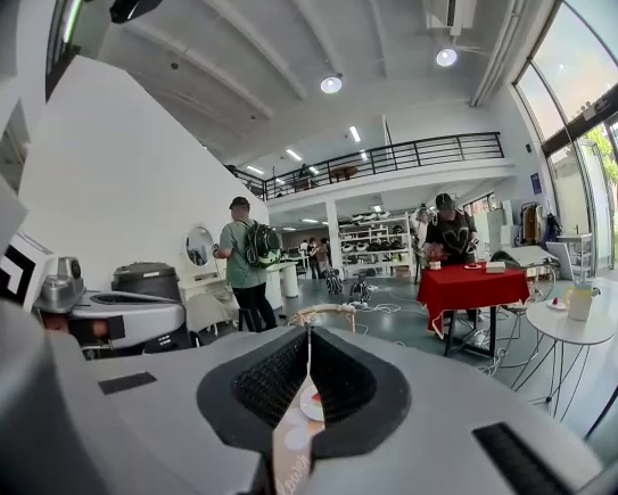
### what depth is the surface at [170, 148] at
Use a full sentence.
Along the camera's viewing axis, the surface at [170, 148] is 1.91 m out.

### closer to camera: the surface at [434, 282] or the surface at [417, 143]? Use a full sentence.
Between the surface at [417, 143] and the surface at [434, 282], the nearer to the camera turns out to be the surface at [434, 282].

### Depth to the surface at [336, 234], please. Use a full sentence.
Relative to the camera, the surface at [336, 234] sits at a depth of 4.77 m.

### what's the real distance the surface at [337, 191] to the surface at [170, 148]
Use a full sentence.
The 3D distance between the surface at [337, 191] and the surface at [170, 148] comes to 4.00 m.

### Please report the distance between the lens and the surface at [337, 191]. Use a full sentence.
Along the camera's viewing axis, the surface at [337, 191] is 4.74 m out.

